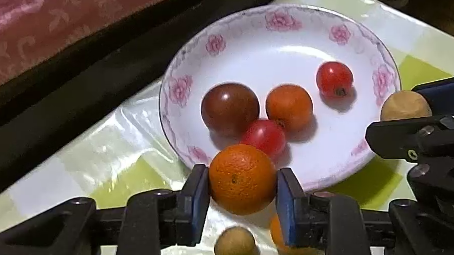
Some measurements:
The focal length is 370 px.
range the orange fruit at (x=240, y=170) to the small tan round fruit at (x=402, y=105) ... 3.3 inches
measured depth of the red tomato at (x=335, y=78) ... 10.8 inches
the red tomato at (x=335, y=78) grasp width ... 1.1 inches
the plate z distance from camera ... 13.1 inches
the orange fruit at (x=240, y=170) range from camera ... 5.6 inches
